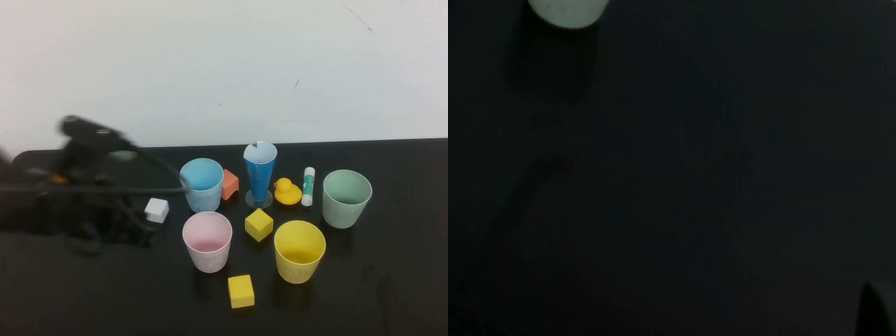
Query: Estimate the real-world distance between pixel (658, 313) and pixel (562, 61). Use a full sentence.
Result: In the real scene, pixel (658, 313) and pixel (562, 61) are separated by 0.20 m, point to point.
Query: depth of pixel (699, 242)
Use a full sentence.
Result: Looking through the camera, pixel (699, 242) is about 0.40 m away.
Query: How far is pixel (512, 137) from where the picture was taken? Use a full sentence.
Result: Pixel (512, 137) is at a depth of 0.39 m.
